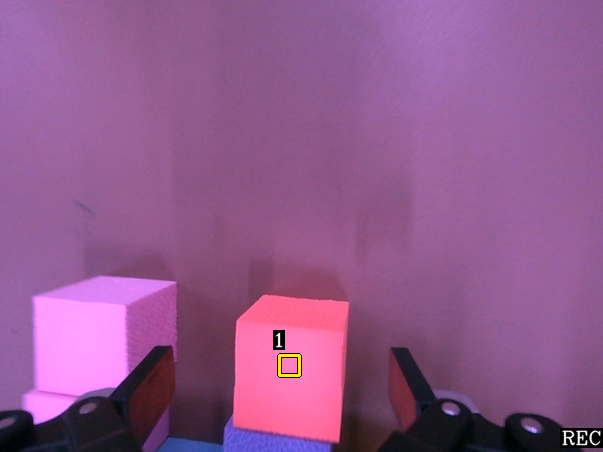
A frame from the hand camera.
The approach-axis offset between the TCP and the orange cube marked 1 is 2.4 cm.
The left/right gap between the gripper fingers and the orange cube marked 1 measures 0.3 cm to the right.
